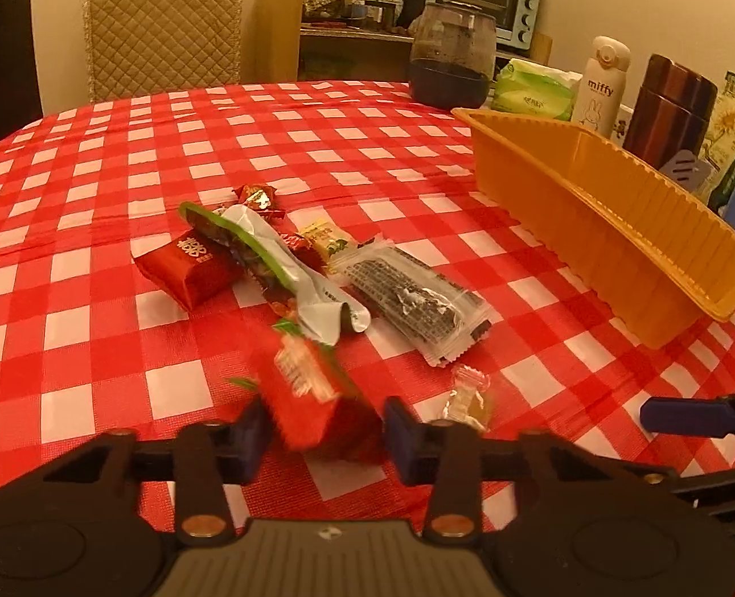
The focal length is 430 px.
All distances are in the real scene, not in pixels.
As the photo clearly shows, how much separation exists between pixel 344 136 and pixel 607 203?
0.961ft

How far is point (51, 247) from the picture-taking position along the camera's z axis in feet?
0.74

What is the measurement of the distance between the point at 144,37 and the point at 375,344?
1.09 metres

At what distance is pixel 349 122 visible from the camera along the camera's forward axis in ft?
1.50

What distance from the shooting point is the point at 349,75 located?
4.458ft

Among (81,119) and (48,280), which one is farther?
(81,119)

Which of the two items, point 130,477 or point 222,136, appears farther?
point 222,136

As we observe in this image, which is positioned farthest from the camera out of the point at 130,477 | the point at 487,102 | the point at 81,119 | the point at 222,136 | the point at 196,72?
the point at 196,72

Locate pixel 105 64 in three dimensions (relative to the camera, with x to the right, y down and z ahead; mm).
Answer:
(-651, -606, 809)

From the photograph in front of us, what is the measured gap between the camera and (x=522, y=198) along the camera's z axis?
0.31m

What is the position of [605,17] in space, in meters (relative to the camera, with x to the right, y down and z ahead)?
(0.757, -0.852, 0.940)

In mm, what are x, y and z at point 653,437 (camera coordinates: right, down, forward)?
(159, 75, 185)

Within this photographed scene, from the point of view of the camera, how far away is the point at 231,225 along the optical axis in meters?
0.20

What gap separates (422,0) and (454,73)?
0.77 meters

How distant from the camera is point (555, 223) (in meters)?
0.28

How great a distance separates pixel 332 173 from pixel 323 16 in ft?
3.24

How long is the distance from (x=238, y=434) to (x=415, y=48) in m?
0.60

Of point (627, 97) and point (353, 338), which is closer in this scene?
point (353, 338)

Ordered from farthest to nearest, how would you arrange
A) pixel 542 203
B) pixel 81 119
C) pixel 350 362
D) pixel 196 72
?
pixel 196 72
pixel 81 119
pixel 542 203
pixel 350 362

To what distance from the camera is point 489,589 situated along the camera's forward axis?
0.05 m

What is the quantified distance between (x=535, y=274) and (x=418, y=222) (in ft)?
0.30

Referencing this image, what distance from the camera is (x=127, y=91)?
34.82 inches

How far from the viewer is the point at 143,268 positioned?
19.5 centimetres
